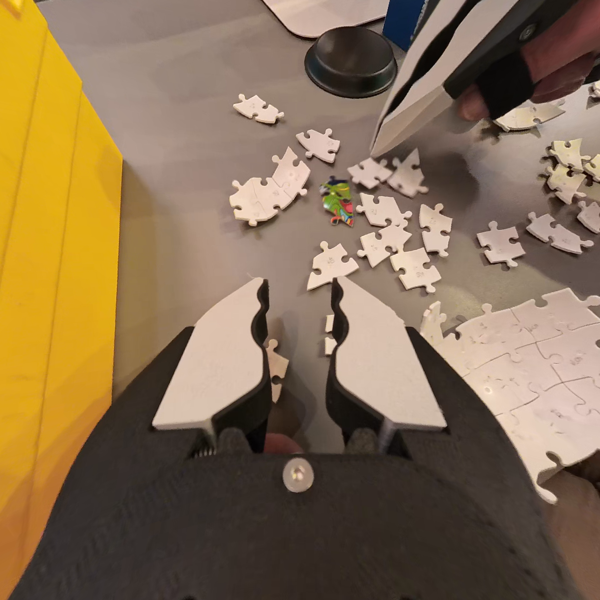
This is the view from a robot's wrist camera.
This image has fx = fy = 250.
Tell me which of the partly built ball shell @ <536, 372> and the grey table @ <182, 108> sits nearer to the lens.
The partly built ball shell is nearer.
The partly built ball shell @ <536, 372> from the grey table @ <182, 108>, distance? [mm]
Best guess: 335 millimeters.
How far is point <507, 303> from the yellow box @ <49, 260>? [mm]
264 millimeters
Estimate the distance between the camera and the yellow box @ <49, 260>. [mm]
Maybe 112 millimeters.
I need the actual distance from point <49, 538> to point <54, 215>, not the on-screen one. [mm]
I'd say 132 millimeters.
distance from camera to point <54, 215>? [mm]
Around 119 millimeters.
